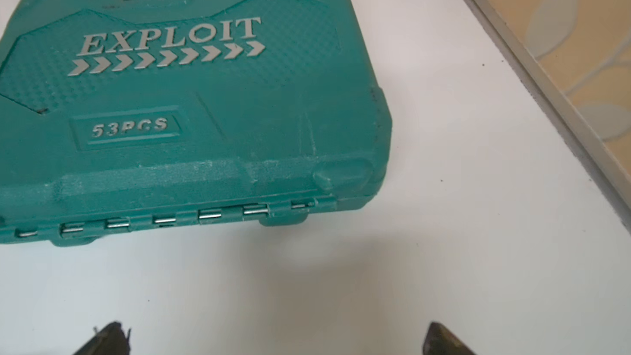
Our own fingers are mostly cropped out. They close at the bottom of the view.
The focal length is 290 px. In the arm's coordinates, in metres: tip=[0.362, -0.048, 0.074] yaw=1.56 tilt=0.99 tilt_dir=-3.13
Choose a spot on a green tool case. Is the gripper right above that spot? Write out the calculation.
Green tool case: pixel (191, 103)
Where the gripper would land: (281, 350)
Error right in the picture ≈ -0.048 m
Error up in the picture ≈ 0.112 m
Picture right, in the arm's axes = (cos(yaw), sin(yaw)) = (cos(1.56), sin(1.56)) = (0.011, 1.000)
Picture up, in the arm's axes = (-sin(yaw), cos(yaw)) = (-1.000, 0.011)
Move = error right × picture right + error up × picture up = -0.048 × (0.011, 1.000) + 0.112 × (-1.000, 0.011) = (-0.113, -0.047) m
New position = tip + move = (0.362, -0.048) + (-0.113, -0.047) = (0.249, -0.095) m
Distance to move = √((-0.113)² + (-0.047)²) = 0.122 m
Lined up (within 0.02 m)? 0.122 ≥ 0.02, so no
